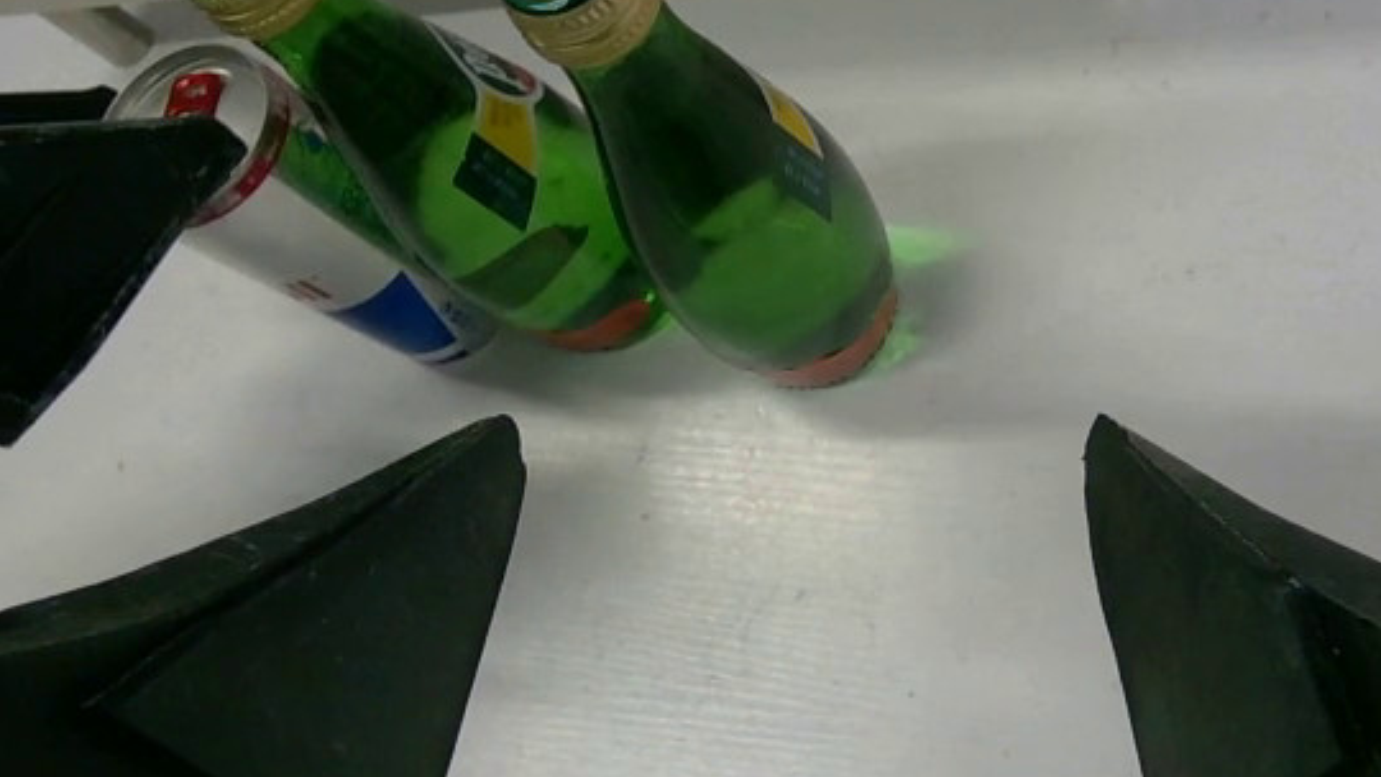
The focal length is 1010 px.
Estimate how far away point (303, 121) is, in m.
0.27
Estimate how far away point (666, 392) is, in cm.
35.3
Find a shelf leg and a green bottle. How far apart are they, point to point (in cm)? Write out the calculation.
Shelf leg: pixel (106, 29), depth ~ 45.2 cm
Green bottle: pixel (748, 215), depth ~ 23.6 cm
Difference in the image plane ~ 32.9 cm
Depth difference = 45.2 - 23.6 = 21.6 cm
Total distance = sqrt(difference in the image plane**2 + depth difference**2) = sqrt(32.9**2 + 21.6**2) = 39.4 cm
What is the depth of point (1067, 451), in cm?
31.6
